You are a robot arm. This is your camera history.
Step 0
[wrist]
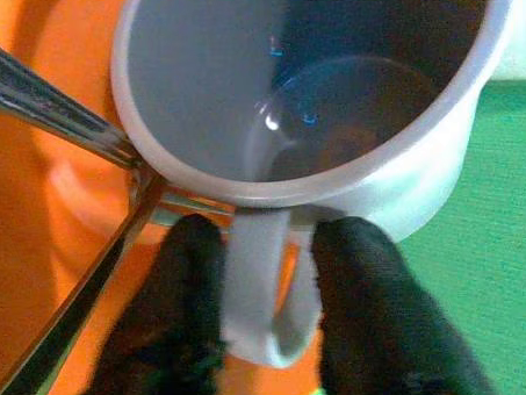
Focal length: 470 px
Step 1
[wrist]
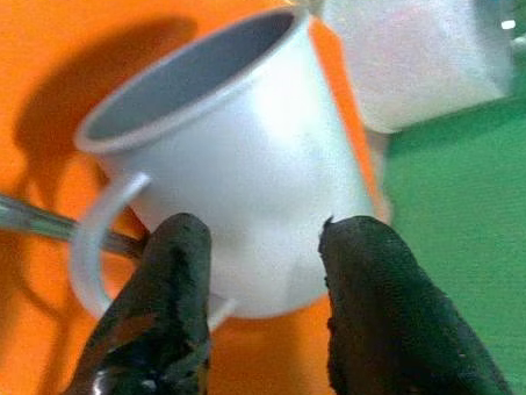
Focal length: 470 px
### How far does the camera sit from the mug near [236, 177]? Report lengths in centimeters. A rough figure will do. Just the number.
13

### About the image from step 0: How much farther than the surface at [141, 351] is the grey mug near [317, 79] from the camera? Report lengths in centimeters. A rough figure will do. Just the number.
9

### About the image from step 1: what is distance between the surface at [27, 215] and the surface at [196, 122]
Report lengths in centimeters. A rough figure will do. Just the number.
5

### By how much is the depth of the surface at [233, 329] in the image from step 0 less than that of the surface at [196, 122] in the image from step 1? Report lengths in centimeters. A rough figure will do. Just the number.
3

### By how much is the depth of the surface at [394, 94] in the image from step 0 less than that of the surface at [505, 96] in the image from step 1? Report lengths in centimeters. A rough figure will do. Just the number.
14

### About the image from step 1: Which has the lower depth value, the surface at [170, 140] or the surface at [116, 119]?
surface at [170, 140]

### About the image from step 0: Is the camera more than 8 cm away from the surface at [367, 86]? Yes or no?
yes

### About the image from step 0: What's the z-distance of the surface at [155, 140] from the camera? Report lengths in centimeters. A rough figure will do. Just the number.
10

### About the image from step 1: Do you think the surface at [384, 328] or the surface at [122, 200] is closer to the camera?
surface at [384, 328]

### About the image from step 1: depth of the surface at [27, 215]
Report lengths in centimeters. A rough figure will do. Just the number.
12

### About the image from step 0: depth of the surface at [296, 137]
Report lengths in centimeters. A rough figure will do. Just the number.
15

